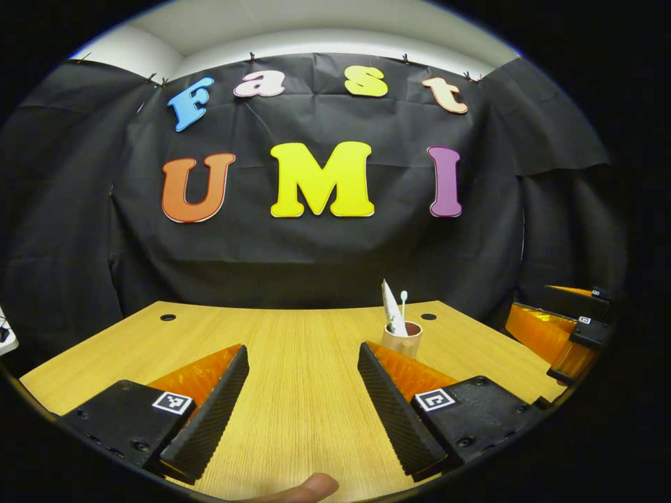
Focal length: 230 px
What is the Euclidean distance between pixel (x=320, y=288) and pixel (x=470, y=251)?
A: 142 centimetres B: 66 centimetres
B

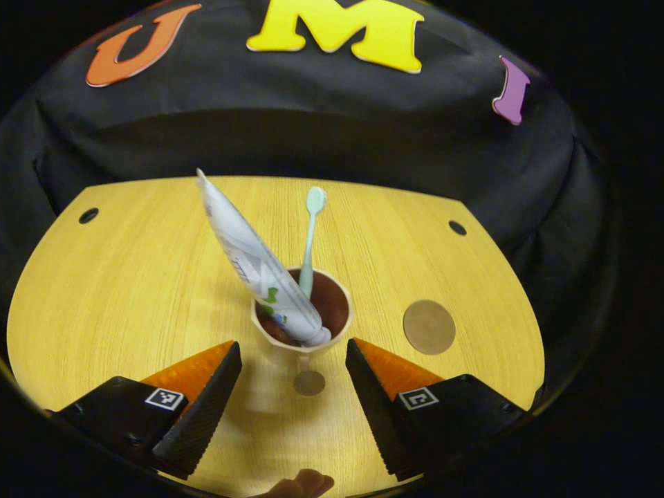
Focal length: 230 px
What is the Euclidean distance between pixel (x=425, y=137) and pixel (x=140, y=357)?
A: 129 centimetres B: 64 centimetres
B

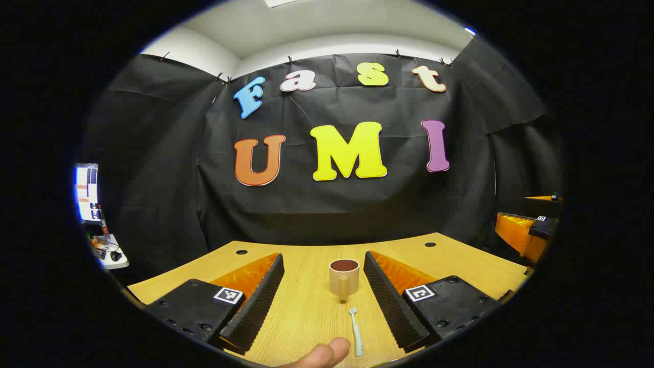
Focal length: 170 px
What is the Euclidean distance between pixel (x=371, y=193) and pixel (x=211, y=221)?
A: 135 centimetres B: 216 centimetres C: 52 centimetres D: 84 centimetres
D

